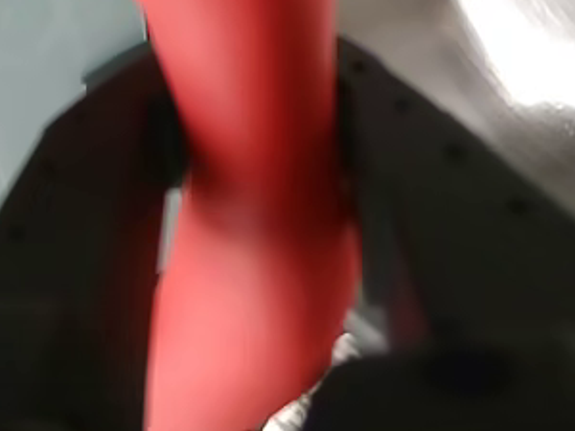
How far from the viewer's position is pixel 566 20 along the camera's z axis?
0.22m

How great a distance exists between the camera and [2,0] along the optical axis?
17.49 inches

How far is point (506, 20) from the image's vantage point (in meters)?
0.24

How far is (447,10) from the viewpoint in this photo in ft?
0.82

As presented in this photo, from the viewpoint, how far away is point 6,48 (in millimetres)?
460

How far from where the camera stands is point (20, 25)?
0.46 meters
